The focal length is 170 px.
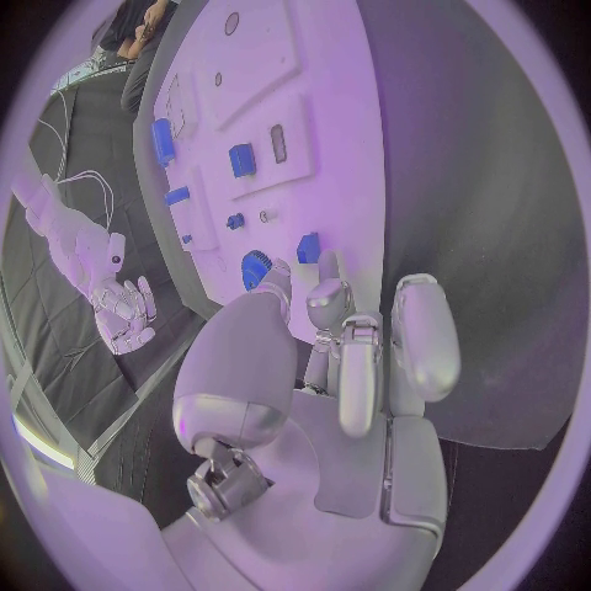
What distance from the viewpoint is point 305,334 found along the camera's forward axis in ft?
0.73

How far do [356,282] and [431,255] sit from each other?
0.07 meters

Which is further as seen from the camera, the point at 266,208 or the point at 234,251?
the point at 234,251

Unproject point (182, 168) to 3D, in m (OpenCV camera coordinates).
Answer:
(-0.190, -0.173, 0.205)

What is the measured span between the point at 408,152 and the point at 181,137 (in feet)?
0.88

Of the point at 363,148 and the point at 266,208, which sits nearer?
the point at 363,148

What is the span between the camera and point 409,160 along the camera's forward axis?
0.08 m

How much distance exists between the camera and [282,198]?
5.61 inches

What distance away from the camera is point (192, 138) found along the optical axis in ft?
0.54

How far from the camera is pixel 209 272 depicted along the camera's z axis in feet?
1.02

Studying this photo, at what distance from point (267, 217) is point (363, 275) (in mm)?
97

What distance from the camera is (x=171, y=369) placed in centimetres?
96.1

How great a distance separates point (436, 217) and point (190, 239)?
344mm

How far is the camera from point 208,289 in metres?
0.36

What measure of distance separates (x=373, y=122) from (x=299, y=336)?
0.697 feet

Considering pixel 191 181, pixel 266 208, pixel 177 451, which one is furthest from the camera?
pixel 177 451

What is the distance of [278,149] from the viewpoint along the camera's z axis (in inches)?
4.43

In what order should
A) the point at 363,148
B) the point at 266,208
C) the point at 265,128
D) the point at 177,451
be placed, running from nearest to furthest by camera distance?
the point at 363,148, the point at 265,128, the point at 266,208, the point at 177,451

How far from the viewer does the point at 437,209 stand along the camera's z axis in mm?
82

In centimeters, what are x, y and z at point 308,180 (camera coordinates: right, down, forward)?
(0.9, -7.6, 12.1)

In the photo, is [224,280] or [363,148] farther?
[224,280]

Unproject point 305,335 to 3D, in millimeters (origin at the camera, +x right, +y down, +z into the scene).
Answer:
(12, 42, 226)

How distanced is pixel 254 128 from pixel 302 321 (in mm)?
181
